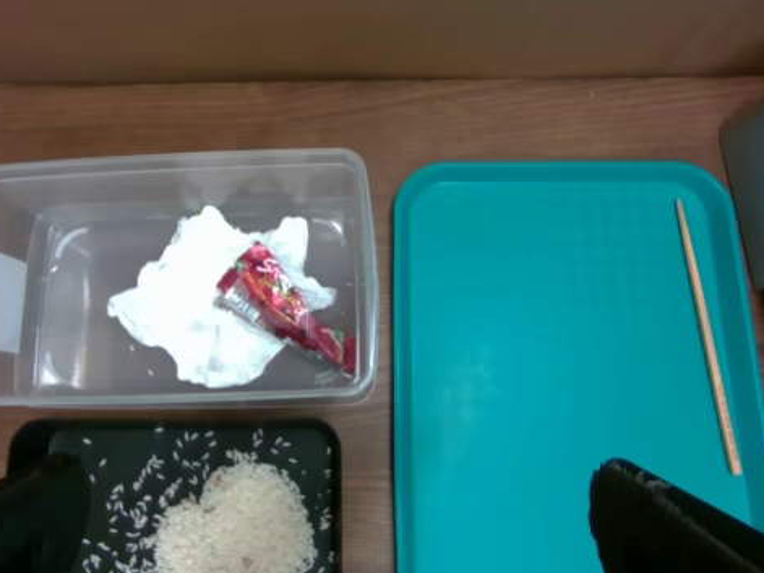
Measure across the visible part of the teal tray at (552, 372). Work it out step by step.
Actual span ≈ 30.4 cm
Opposite edges: (394, 373), (758, 373)
Span in pixels = 758 − 394 = 364 px
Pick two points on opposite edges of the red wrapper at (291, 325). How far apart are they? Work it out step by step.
Actual span ≈ 10.8 cm
Opposite edges: (234, 268), (326, 359)
Span in pixels = √((326 − 234)² + (359 − 268)²) = 129 px
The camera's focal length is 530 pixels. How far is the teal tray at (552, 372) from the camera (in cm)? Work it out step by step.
Depth = focal length × actual span ÷ span in pixels = 530 × 30.4 ÷ 364 = 44.3 cm
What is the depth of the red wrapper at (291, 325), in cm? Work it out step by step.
Depth = focal length × actual span ÷ span in pixels = 530 × 10.8 ÷ 129 = 44.4 cm
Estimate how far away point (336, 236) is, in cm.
48.9
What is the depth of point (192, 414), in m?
0.459
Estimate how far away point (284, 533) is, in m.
0.433
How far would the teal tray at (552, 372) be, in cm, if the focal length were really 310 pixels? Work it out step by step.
Depth = focal length × actual span ÷ span in pixels = 310 × 30.4 ÷ 364 = 25.9 cm
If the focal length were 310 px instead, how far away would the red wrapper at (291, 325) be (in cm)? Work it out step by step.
Depth = focal length × actual span ÷ span in pixels = 310 × 10.8 ÷ 129 = 26.0 cm
